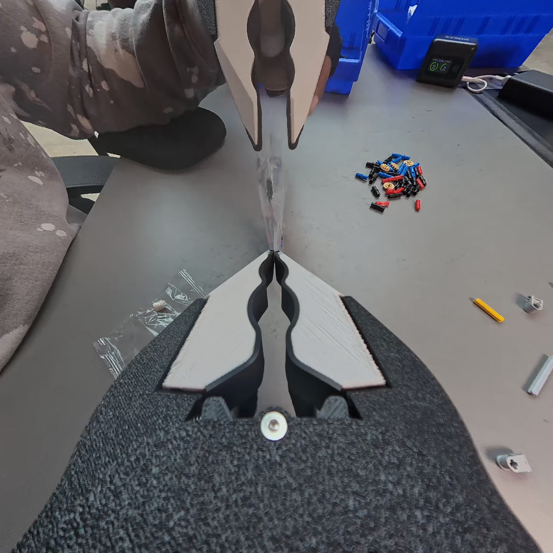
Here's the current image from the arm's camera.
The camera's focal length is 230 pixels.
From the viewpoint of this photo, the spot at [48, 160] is twenty-five centimetres away.
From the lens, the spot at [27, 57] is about twenty-four centimetres away.
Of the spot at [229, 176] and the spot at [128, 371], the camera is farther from the spot at [229, 176].
